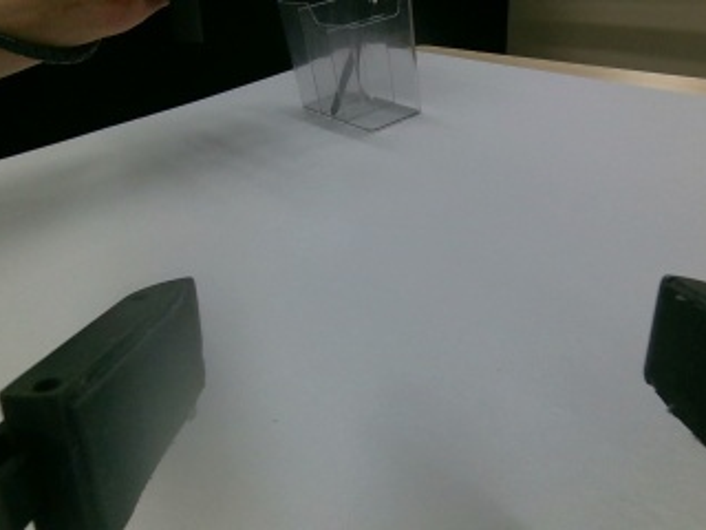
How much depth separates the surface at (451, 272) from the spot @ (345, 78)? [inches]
About 6.5 in
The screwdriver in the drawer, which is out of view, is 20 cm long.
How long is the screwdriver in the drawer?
The screwdriver in the drawer is 20 cm long.
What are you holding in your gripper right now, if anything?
Nothing
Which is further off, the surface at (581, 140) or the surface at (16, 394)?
The surface at (581, 140)
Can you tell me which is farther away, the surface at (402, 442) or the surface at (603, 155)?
The surface at (603, 155)
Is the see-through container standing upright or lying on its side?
Standing upright
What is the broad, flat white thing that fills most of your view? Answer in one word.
Table
